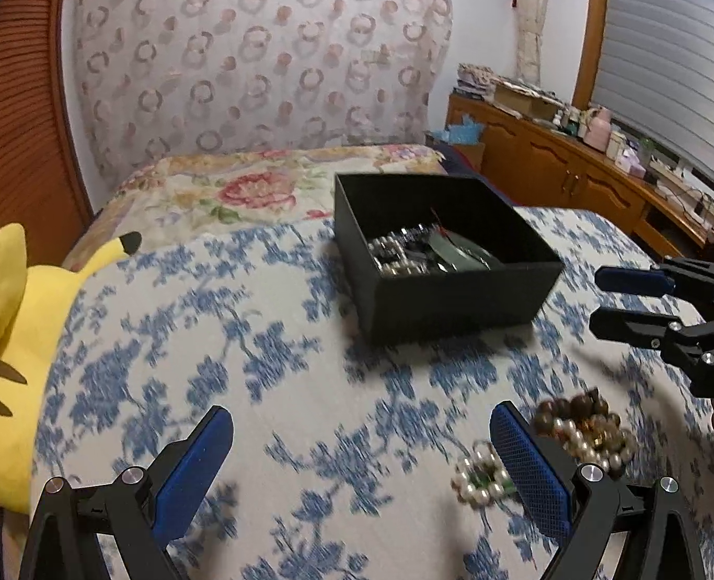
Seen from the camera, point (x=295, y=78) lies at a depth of 1.58 m.
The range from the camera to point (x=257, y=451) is 0.14 m.
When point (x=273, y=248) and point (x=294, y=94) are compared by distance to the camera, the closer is point (x=273, y=248).
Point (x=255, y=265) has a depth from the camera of 0.24 m.
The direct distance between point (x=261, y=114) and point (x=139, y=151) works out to 0.79 m.
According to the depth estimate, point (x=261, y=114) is 1.67 m from the camera.
